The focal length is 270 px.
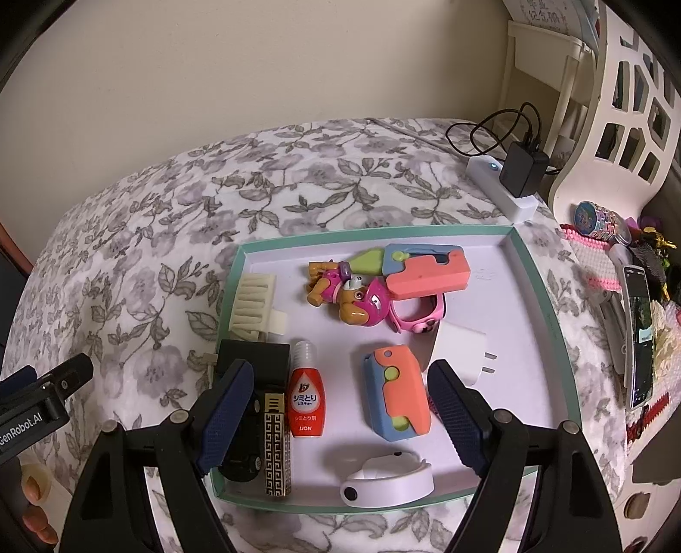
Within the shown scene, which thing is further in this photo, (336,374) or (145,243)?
(145,243)

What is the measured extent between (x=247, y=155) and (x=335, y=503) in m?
0.49

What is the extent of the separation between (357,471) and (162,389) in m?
0.20

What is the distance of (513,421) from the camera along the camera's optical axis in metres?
0.06

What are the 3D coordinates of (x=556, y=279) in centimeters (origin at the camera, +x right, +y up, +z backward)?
(24.8, 0.1, -22.9)

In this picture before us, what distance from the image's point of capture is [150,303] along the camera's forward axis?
0.26 m

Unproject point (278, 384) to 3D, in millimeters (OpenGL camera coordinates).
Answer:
(-41, -70, -160)

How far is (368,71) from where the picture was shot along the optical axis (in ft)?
1.33

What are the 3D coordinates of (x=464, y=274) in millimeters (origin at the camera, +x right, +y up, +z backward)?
(96, 2, -190)

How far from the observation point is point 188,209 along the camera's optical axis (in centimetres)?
34.2

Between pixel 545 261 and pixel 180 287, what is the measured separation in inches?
16.85

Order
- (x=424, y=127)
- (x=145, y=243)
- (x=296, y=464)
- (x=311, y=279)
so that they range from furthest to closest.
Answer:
(x=424, y=127) > (x=145, y=243) > (x=311, y=279) > (x=296, y=464)

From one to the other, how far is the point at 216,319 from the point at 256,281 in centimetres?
7.9

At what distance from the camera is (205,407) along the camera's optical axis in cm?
7.2

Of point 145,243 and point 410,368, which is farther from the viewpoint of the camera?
point 145,243

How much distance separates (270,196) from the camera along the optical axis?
1.087ft

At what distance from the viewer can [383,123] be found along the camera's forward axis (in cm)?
43.9

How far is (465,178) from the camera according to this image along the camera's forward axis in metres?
0.33

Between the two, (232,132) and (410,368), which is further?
(232,132)

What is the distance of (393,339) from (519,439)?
0.516 feet

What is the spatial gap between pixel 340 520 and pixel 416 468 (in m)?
0.07

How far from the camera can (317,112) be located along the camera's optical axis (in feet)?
1.53

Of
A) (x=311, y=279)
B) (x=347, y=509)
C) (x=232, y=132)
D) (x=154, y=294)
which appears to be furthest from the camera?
(x=232, y=132)
